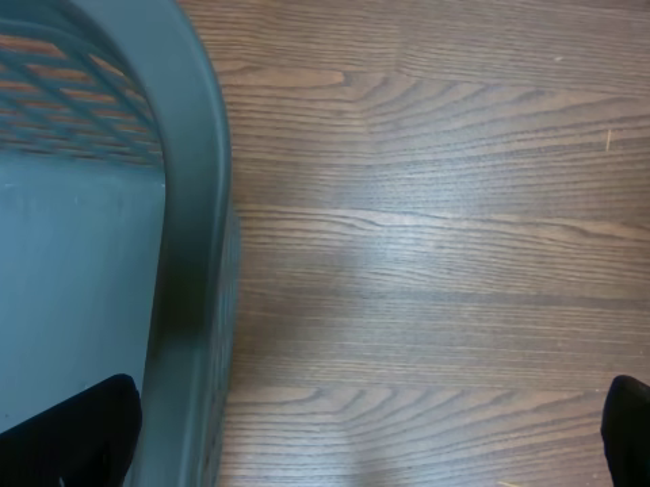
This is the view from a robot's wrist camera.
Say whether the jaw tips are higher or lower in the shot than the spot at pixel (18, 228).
lower

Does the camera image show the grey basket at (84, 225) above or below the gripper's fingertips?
above

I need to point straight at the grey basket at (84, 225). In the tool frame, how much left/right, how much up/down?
23.1 cm left, 7.2 cm down

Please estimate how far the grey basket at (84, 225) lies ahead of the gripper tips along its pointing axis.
25.9 cm

